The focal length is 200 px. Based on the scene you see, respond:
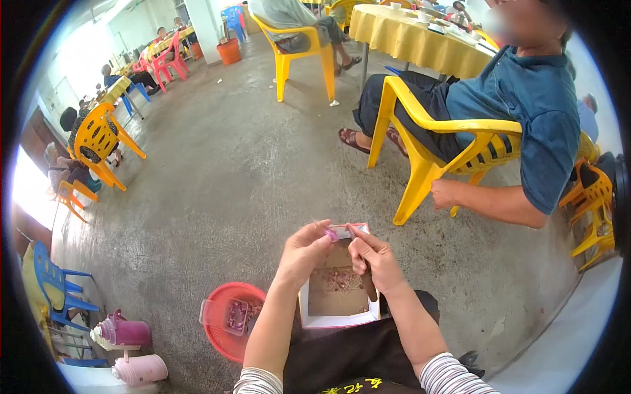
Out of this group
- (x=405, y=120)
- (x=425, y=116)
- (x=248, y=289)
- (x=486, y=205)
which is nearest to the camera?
(x=486, y=205)

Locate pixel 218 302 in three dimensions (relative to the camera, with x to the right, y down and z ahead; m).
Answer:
(-0.438, 0.410, 0.708)

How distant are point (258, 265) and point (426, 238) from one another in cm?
81.6

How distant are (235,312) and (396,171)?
3.593ft

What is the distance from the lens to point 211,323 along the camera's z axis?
25.96 inches

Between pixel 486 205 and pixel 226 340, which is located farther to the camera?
pixel 226 340

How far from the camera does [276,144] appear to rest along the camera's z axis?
118.9 centimetres

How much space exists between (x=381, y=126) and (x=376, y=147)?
14.3 centimetres

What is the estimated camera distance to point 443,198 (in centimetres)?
47.2

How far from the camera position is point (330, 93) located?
1317mm

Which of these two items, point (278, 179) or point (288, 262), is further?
point (278, 179)

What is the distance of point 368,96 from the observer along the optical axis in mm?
744

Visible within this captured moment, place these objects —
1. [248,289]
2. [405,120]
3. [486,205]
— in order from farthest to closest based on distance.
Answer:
[248,289] > [405,120] > [486,205]

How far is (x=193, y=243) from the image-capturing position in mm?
927

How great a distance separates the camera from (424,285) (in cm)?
78.9

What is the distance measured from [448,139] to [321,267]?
2.316ft

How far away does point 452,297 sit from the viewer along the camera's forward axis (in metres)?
0.74

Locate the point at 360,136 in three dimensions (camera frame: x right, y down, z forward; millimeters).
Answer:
(222, -397, 1084)

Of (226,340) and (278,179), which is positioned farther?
(278,179)

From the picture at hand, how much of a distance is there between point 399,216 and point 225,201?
90.5 centimetres

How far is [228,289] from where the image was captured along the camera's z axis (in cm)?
71.8

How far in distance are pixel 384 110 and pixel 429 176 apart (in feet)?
1.02

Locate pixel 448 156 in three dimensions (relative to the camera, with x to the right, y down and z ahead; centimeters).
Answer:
(40.7, -15.8, 53.9)
